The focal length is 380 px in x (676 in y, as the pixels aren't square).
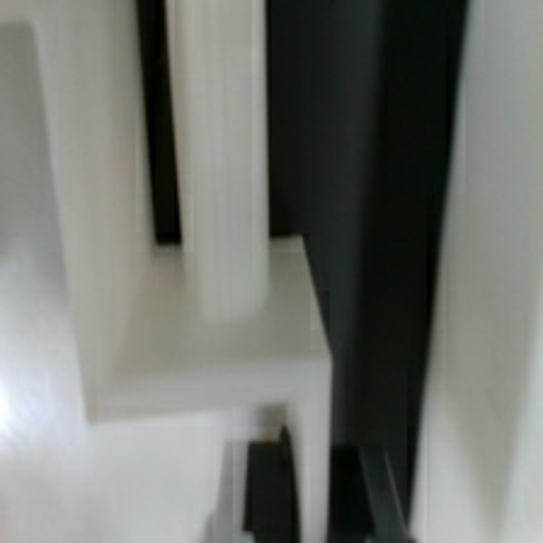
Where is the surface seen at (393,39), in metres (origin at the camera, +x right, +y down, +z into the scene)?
(0.024, -0.026, 0.078)

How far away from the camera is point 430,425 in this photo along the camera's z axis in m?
0.098

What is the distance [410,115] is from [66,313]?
0.076 meters

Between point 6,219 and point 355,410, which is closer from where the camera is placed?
point 6,219

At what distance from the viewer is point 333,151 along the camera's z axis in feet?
0.270

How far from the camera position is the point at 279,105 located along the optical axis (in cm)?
7.9

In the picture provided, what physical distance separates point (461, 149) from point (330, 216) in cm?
2.9

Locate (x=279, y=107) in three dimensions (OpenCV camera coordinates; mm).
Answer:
(1, -19, 79)

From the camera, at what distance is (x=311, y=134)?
0.081 m

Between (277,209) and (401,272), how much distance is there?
0.031 m

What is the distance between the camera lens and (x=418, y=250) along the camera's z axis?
0.089 metres

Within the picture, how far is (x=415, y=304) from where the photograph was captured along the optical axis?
0.304ft

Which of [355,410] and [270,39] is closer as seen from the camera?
[270,39]

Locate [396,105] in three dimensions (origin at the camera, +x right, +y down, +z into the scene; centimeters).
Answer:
(2.6, -1.9, 8.2)

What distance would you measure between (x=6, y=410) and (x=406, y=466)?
96 mm

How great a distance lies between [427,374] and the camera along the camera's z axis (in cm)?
9.7

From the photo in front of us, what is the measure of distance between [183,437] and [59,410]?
26 mm

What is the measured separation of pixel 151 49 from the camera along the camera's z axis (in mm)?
73

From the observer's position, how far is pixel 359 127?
8.2 centimetres

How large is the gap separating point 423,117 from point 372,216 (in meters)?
0.016
